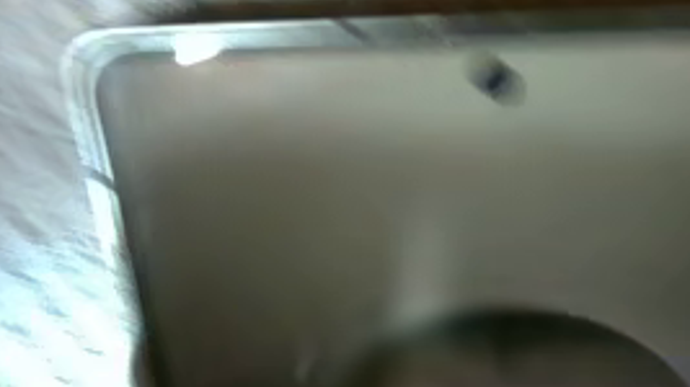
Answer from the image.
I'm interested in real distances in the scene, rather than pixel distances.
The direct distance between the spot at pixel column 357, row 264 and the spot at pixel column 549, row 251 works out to 21 millimeters.
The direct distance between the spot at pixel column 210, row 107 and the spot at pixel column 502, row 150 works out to 30 millimeters.
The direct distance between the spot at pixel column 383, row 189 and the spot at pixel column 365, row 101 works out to 10 millimeters.
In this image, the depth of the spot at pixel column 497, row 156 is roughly 87 millimeters.
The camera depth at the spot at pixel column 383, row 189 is 90 millimeters.
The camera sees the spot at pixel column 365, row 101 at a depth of 87 millimeters.
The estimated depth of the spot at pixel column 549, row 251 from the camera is 90 millimeters.
